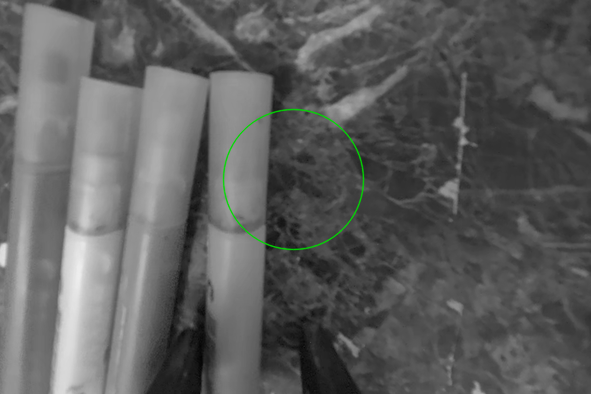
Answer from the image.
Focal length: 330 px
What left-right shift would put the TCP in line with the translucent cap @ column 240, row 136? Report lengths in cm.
0.3 cm to the left
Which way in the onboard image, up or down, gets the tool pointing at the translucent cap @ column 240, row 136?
up
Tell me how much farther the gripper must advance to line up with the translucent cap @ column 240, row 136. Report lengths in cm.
0.8 cm
